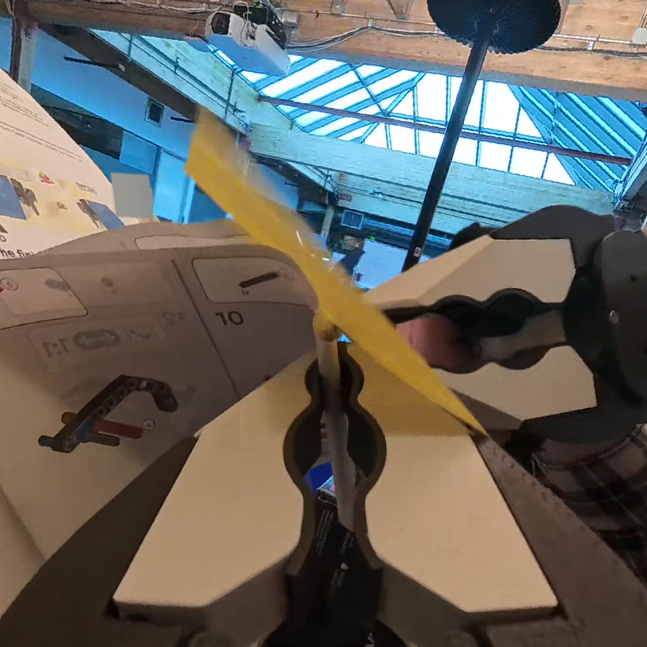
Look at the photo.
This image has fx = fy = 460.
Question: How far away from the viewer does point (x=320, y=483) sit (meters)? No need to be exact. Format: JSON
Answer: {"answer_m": 0.44}

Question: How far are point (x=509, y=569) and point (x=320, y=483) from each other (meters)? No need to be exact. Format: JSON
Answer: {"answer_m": 0.40}

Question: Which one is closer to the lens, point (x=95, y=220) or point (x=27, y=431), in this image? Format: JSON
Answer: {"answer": "point (x=27, y=431)"}

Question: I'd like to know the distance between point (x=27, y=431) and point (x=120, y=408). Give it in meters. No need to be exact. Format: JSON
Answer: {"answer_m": 0.03}

